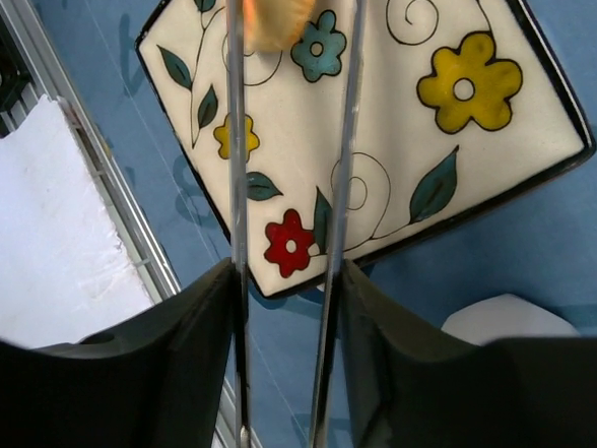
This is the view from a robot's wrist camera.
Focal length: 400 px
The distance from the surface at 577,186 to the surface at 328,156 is 129 mm.
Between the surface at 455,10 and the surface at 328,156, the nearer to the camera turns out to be the surface at 455,10.
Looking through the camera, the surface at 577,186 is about 187 mm away.
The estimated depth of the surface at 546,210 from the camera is 196 mm.
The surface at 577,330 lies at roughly 201 mm from the camera.
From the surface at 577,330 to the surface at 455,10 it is 172 mm.
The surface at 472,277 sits 221 mm from the camera.
